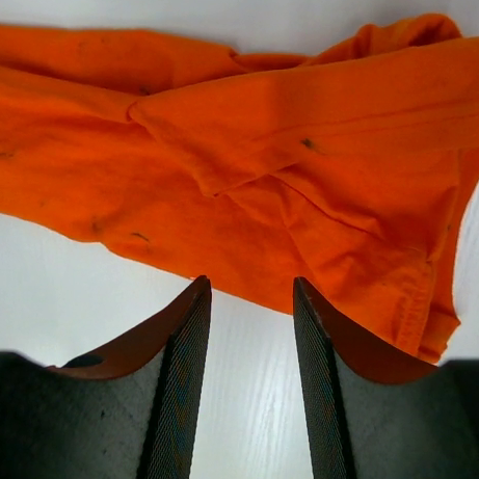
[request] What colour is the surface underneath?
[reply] The surface is white.
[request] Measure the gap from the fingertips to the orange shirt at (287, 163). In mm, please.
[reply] My estimate: 99 mm.
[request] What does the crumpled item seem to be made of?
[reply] Soft woven or knit fabric
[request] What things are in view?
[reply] A crumpled piece of fabric on a white surface, with two gripper fingers at the bottom edge.
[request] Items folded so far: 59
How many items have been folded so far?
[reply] 59 items
